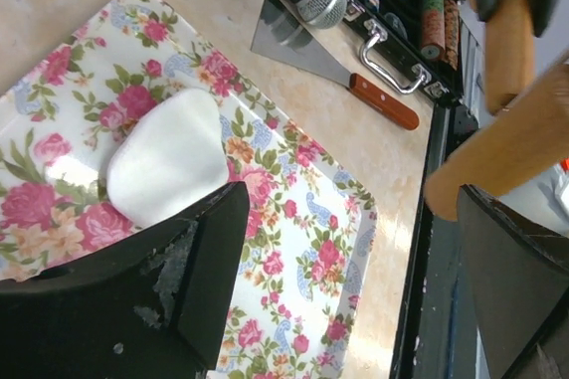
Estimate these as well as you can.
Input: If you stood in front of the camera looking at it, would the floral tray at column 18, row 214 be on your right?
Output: yes
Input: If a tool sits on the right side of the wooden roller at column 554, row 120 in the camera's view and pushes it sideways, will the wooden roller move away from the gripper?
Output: no
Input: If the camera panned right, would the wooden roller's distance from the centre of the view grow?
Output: no
